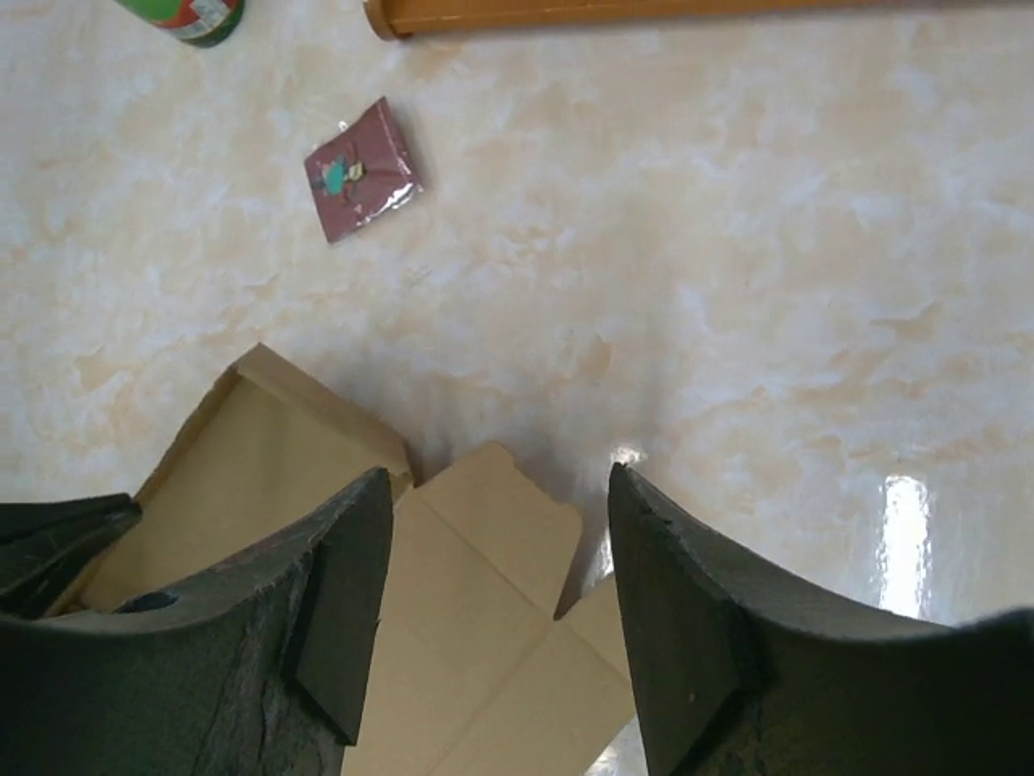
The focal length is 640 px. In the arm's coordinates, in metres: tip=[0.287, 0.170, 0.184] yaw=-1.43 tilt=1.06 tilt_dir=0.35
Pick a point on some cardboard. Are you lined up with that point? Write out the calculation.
Cardboard: at (487, 687)
Where the gripper would land if lowered straight down: (624, 487)
Gap right in the picture ≈ -0.062 m
Gap up in the picture ≈ -0.092 m
Picture right, in the arm's axes = (cos(yaw), sin(yaw)) = (cos(-1.43), sin(-1.43)) = (0.140, -0.990)
Picture up, in the arm's axes = (-sin(yaw), cos(yaw)) = (0.990, 0.140)
Move = gap right × picture right + gap up × picture up = -0.062 × (0.140, -0.990) + (-0.092) × (0.990, 0.140) = (-0.100, 0.048) m
New position = tip + move = (0.287, 0.170) + (-0.100, 0.048) = (0.187, 0.218) m
Length of the move = √((-0.100)² + 0.048²) = 0.111 m
Lined up (within 0.02 m)? 0.111 ≥ 0.02, so no
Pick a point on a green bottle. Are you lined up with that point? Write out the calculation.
Green bottle: at (202, 23)
Where the gripper would land if lowered straight down: (624, 487)
Gap right in the picture ≈ -0.257 m
Gap up in the picture ≈ 0.291 m
Picture right, in the arm's axes = (cos(yaw), sin(yaw)) = (cos(-1.43), sin(-1.43)) = (0.140, -0.990)
Picture up, in the arm's axes = (-sin(yaw), cos(yaw)) = (0.990, 0.140)
Move = gap right × picture right + gap up × picture up = -0.257 × (0.140, -0.990) + 0.291 × (0.990, 0.140) = (0.252, 0.295) m
New position = tip + move = (0.287, 0.170) + (0.252, 0.295) = (0.539, 0.465) m
Length of the move = √(0.252² + 0.295²) = 0.388 m
Lined up (within 0.02 m)? 0.388 ≥ 0.02, so no
